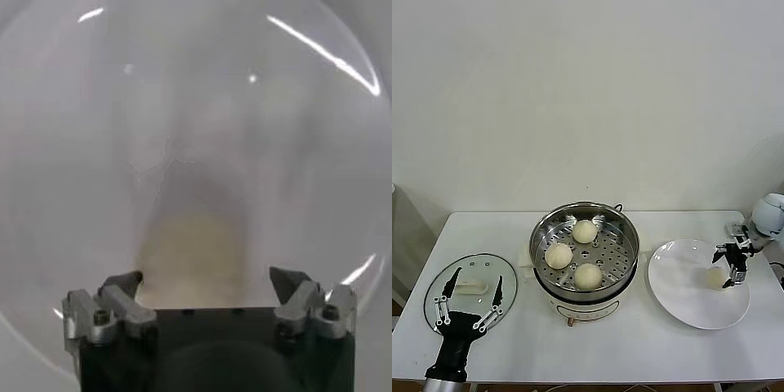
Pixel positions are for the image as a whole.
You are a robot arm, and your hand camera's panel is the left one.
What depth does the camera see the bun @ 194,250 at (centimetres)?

About 26.5 centimetres.

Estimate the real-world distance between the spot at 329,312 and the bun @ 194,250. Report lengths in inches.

About 5.0 inches.

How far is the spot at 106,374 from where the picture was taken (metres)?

About 0.124 metres.

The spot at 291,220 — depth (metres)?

About 0.272 metres.

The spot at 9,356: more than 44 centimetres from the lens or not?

No.

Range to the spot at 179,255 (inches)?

About 10.4 inches.

